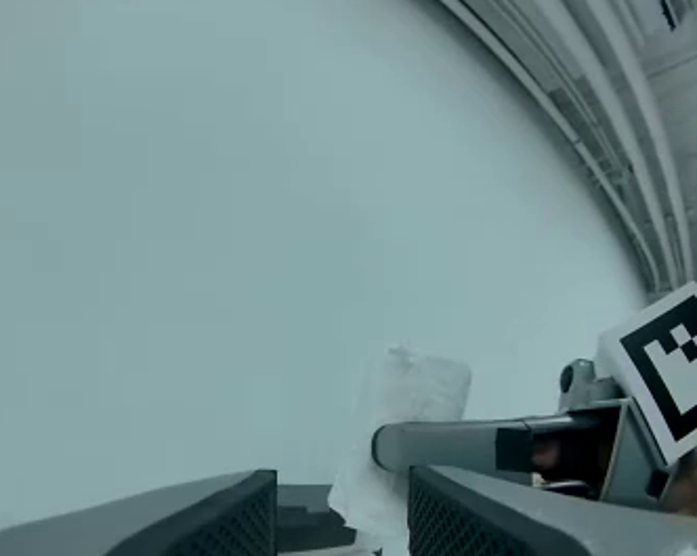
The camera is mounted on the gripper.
the roll at (406, 393) depth	16.8 centimetres.
the point at (561, 97) vs the point at (82, 376) nearer	The point at (82, 376).
sensor-to-point at (437, 257) distance	61.7 centimetres.
the point at (101, 250) depth estimate	29.5 centimetres.
the point at (500, 349) range from camera	67.3 centimetres.
